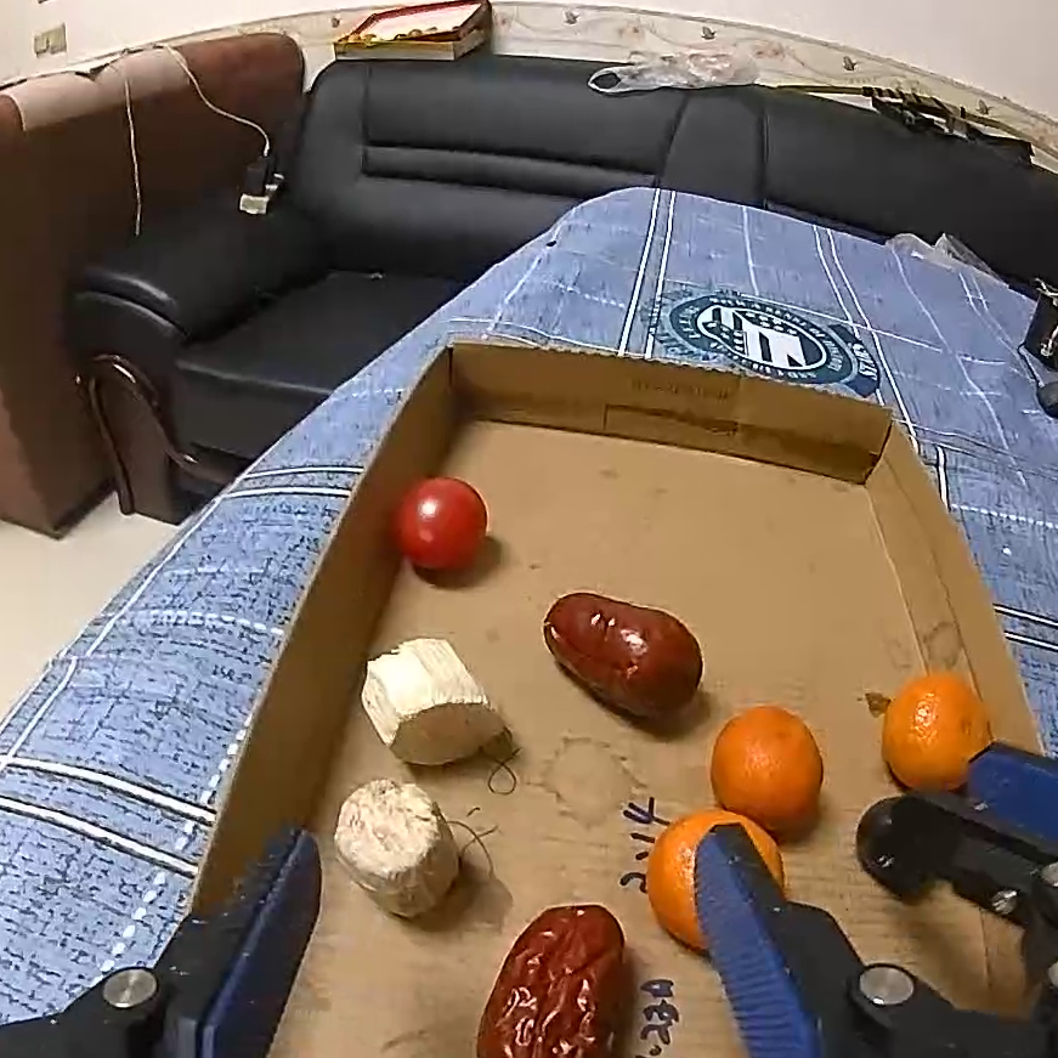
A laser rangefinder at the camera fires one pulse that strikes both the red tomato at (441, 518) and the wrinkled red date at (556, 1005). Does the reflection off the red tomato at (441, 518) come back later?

yes

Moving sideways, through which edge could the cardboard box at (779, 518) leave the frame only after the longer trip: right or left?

left

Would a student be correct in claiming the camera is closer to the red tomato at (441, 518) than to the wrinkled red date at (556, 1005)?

no

